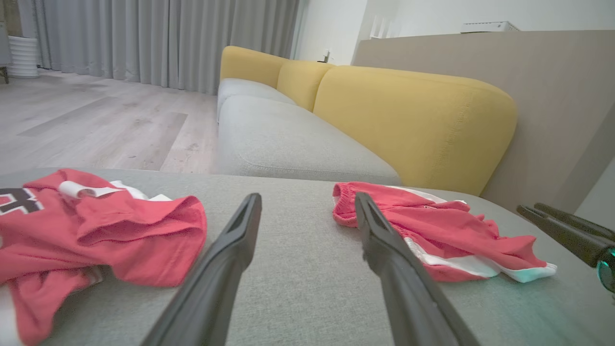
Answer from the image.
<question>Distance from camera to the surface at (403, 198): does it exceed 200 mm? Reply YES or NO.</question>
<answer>YES</answer>
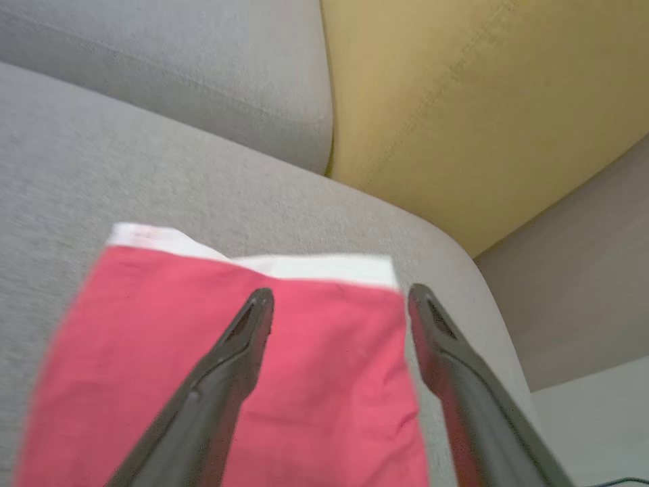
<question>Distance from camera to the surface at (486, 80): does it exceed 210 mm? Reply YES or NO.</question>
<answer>YES</answer>
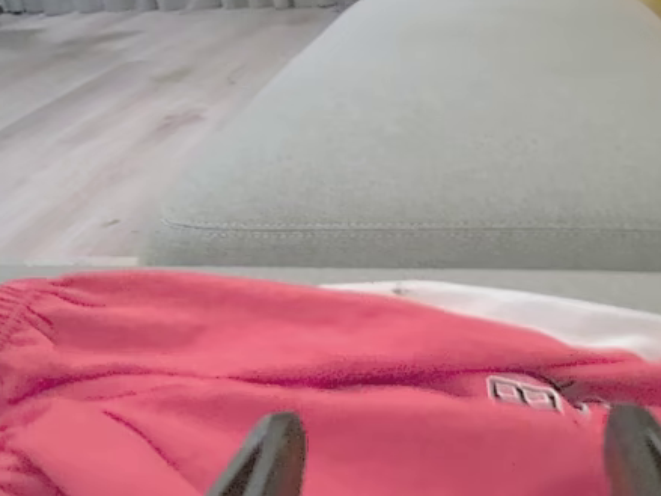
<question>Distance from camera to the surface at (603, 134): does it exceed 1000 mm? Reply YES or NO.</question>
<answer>NO</answer>
